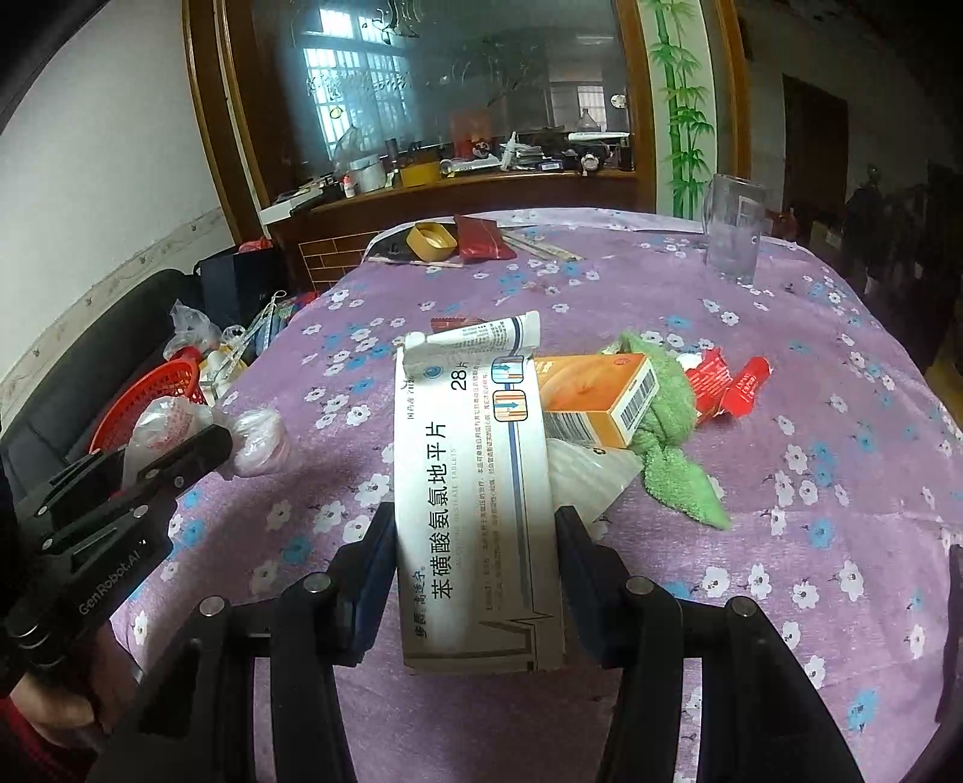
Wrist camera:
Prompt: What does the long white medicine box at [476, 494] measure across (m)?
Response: Approx. 0.050 metres

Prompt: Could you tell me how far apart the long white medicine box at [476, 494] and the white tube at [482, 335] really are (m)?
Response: Approx. 0.053 metres

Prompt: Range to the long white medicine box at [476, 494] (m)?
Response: Approx. 0.113 metres

